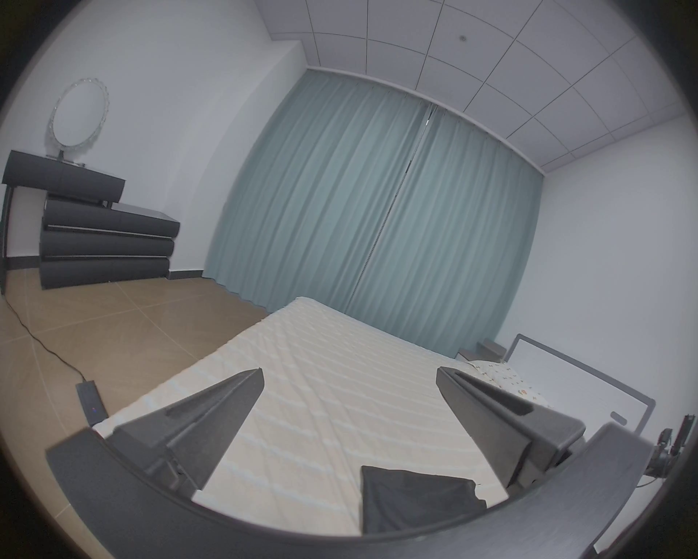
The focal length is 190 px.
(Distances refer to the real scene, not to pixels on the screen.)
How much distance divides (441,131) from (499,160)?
77.0 centimetres

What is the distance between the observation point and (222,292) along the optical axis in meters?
1.81

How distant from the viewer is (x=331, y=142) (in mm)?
1669

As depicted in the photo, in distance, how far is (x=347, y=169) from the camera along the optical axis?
168.6cm

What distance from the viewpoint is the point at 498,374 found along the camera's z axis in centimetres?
114.2

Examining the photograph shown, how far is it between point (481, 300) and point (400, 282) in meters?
0.93

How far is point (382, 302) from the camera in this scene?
5.810 feet

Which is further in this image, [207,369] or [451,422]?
[451,422]

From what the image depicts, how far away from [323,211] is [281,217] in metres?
0.42

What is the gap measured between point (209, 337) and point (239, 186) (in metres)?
1.58

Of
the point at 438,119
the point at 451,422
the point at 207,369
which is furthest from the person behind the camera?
the point at 438,119

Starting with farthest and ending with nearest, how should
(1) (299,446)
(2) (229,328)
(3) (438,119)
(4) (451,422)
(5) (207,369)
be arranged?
(3) (438,119) > (2) (229,328) > (4) (451,422) > (5) (207,369) > (1) (299,446)

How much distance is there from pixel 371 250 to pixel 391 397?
1.32 metres

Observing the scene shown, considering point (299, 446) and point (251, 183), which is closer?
point (299, 446)

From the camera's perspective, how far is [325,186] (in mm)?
1711

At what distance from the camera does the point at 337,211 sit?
1727 millimetres

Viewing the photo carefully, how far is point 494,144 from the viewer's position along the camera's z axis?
1.57 m

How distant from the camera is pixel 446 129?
62.62 inches

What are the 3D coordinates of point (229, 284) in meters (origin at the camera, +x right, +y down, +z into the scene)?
(-1.284, 0.045, 1.839)

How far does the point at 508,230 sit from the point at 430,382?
188.1 centimetres

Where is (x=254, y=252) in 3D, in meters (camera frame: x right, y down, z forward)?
(-0.952, -0.285, 1.799)

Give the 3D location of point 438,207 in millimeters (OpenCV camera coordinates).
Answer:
(889, -703, 1668)

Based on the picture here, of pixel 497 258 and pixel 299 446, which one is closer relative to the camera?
pixel 299 446
